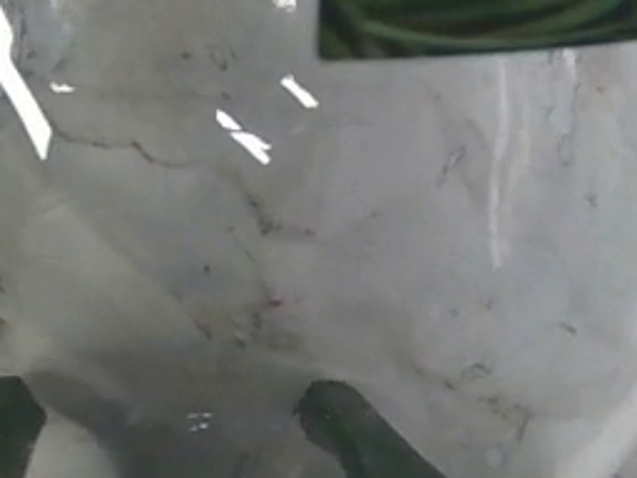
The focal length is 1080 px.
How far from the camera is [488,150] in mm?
132

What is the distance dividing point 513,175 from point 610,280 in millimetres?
19

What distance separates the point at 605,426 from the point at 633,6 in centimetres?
5.6

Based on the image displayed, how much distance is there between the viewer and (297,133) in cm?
13.1

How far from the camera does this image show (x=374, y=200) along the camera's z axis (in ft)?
0.440

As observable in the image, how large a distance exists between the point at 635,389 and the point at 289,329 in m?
0.047

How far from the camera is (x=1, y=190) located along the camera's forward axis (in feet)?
0.435

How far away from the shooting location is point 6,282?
137 mm

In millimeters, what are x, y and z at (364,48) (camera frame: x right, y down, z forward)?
(5, -22, 127)

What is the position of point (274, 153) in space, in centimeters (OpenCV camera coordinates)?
(-0.6, -1.0, 13.2)

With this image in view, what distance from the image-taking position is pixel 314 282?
0.450ft

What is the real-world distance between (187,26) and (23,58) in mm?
20

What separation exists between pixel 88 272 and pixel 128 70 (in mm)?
26

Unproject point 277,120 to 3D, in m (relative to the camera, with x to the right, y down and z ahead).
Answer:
(-0.005, -0.014, 0.131)

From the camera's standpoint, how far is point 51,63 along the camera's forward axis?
0.127 m

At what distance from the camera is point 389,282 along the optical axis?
13.8 cm

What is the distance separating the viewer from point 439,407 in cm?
14.5
